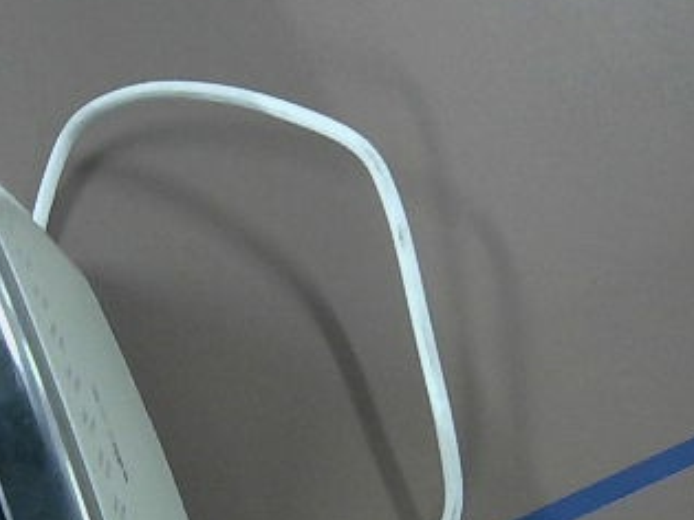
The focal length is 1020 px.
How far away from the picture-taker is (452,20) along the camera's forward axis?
1.594 ft

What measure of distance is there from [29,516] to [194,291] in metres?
0.21

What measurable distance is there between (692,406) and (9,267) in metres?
0.29

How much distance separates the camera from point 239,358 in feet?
1.44

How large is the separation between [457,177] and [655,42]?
0.11m

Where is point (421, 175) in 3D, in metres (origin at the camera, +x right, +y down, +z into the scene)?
(0.033, -0.038, 0.462)

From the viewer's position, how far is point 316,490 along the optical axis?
0.42 m

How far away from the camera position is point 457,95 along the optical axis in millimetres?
474

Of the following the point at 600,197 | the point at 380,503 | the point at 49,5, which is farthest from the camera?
the point at 49,5

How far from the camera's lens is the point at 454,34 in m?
0.48

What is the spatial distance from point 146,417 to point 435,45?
215mm

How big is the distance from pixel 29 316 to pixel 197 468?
0.18 m

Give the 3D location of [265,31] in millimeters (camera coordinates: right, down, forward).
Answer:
(-38, -107, 486)

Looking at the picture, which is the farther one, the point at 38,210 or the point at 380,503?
the point at 38,210

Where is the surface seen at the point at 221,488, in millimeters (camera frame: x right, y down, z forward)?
(-52, 95, 421)

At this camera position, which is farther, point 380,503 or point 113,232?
point 113,232

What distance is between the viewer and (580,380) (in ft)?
1.42

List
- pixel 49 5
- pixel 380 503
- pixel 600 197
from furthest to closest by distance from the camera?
1. pixel 49 5
2. pixel 600 197
3. pixel 380 503

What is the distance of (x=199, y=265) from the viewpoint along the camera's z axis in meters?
0.45

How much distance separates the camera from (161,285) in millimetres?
449

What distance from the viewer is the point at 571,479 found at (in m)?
0.42

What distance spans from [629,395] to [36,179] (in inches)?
10.97

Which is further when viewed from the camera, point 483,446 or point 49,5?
point 49,5
